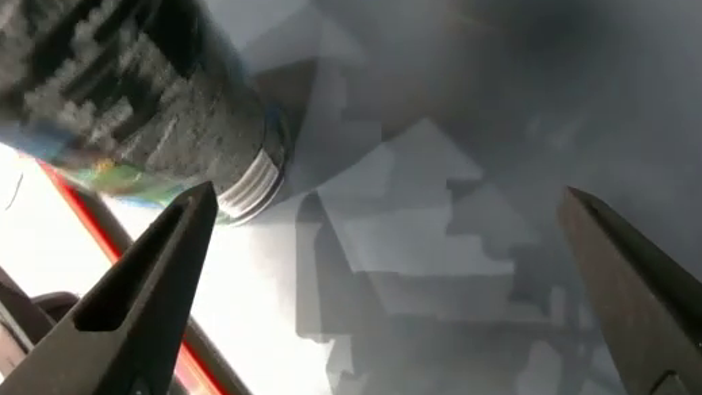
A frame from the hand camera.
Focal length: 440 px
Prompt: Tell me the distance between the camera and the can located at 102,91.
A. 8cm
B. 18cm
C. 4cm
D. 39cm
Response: A

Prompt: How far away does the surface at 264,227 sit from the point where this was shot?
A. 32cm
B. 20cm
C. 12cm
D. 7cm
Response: B

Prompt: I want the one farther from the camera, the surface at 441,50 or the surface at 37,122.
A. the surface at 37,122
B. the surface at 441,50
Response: B

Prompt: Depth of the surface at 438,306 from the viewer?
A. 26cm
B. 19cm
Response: B

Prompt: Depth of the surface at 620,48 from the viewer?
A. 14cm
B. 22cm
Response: B

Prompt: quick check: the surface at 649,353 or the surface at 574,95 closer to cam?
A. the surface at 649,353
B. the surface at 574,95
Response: A

